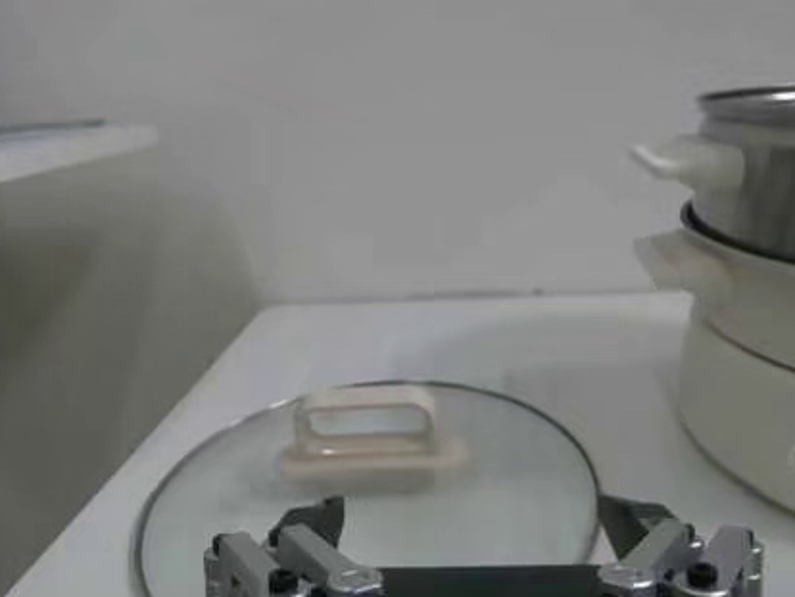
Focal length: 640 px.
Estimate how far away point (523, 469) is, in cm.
40.8
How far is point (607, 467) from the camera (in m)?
0.413
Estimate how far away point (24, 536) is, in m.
0.901
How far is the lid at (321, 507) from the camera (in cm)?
39.0
